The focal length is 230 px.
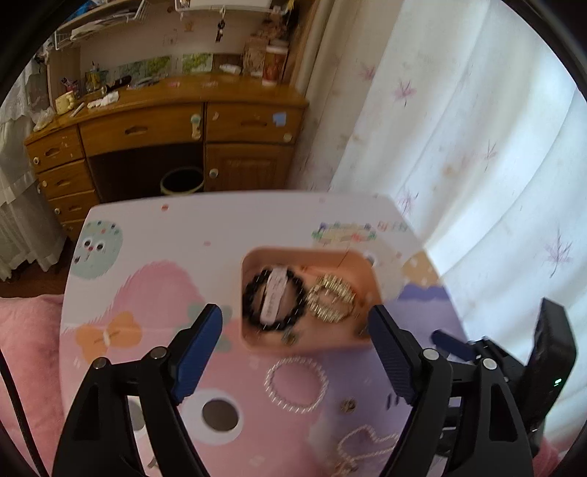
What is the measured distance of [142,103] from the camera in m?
0.479

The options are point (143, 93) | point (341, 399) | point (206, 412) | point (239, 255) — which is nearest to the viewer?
point (206, 412)

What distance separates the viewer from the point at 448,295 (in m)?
0.365

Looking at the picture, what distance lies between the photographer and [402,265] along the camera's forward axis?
0.382 m

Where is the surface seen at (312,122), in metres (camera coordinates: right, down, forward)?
(0.069, -0.428, 0.681)

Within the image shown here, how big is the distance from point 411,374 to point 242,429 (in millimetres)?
218

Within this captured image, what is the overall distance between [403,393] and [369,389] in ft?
0.738

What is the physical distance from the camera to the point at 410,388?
2.35 inches

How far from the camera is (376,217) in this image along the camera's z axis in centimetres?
45.0

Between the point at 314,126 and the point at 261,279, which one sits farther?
the point at 314,126

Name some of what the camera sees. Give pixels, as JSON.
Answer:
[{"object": "pearl bracelet", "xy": [296, 383]}, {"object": "black bead bracelet", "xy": [273, 305]}]

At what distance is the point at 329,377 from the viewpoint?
0.795 feet

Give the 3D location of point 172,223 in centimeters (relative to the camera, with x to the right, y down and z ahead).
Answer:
(-19.2, -4.1, 32.5)

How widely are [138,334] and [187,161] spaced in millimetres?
1047

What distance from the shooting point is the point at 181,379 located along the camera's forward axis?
0.065 meters

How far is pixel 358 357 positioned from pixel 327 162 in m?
0.521

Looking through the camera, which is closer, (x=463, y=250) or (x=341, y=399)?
(x=341, y=399)

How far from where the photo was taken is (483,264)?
0.924 feet
